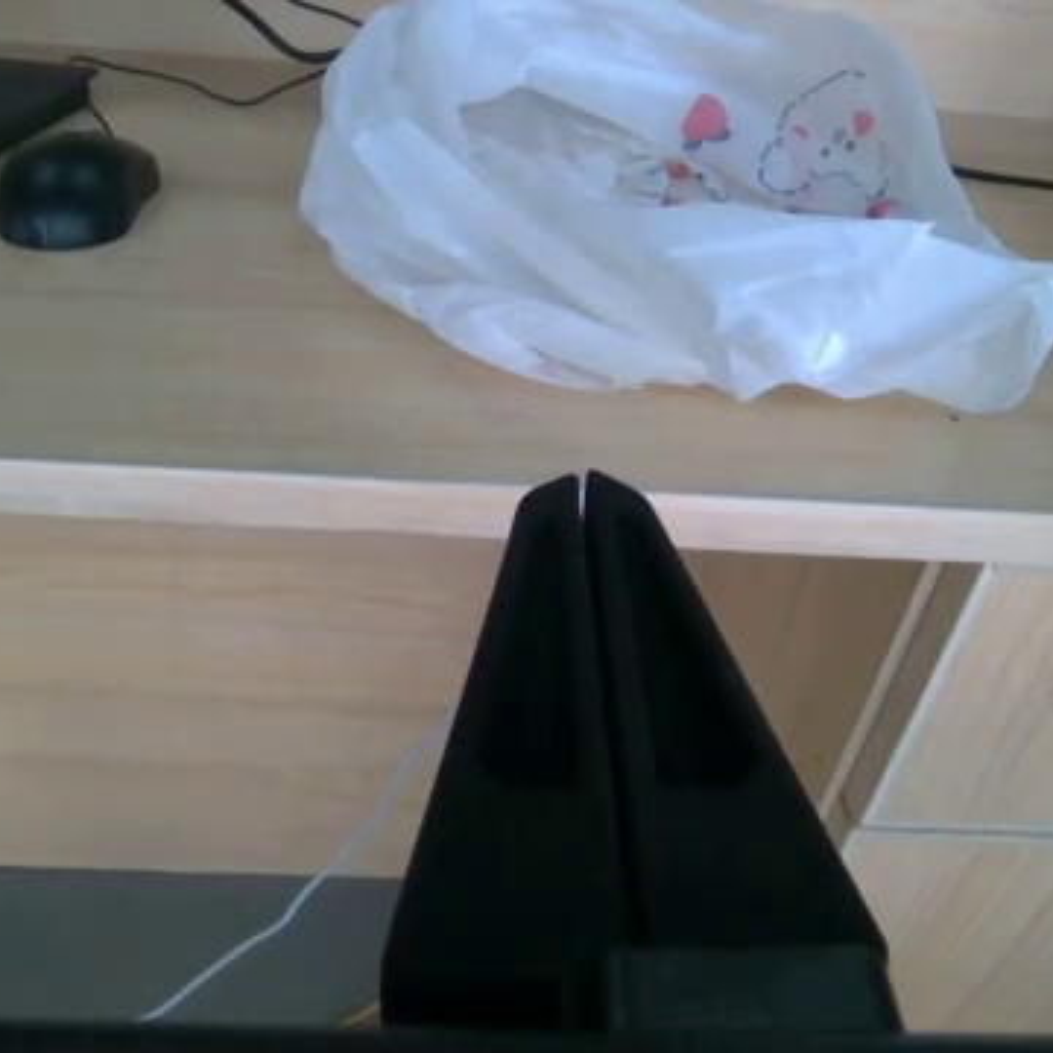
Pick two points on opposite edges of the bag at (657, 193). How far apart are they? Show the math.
Real size ≈ 24.4 cm
Edges: (309, 175), (969, 210)
Size in pixels = sqrt((969 - 309)^2 + (210 - 175)^2) = 661 px
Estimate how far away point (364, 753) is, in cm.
102.3
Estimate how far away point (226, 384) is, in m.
0.295
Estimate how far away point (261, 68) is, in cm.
58.8
